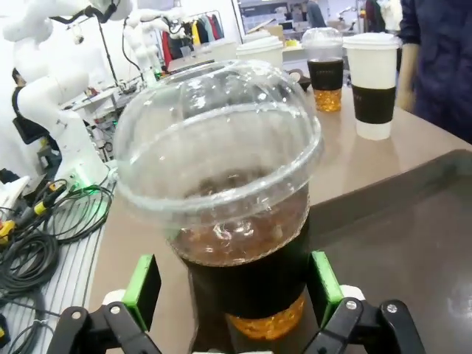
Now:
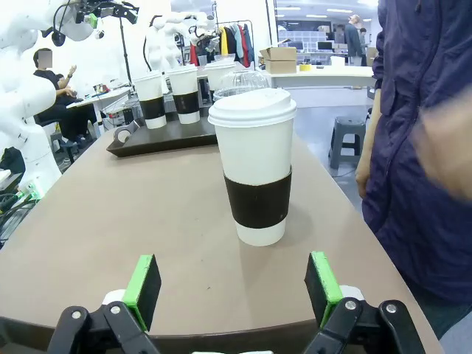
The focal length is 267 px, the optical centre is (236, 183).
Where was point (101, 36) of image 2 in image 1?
[81, 41]
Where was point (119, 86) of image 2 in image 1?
[106, 88]
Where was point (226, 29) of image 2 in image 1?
[195, 21]
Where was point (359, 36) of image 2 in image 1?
[320, 12]
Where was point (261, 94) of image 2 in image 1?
[372, 35]
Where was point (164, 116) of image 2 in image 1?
hidden
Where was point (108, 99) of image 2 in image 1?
[98, 102]
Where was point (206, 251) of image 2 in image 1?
[350, 149]
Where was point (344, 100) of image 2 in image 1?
hidden
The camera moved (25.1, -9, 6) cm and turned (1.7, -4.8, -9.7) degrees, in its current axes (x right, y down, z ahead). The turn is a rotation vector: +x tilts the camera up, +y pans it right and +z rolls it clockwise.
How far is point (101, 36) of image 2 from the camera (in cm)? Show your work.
Match in image 1: (81, 41)
Lens distortion: too large to triangulate
Depth by eye: about 213.0 cm
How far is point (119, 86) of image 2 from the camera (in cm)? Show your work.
Match in image 1: (106, 88)
Lens distortion: too large to triangulate
Depth by eye: about 229.7 cm
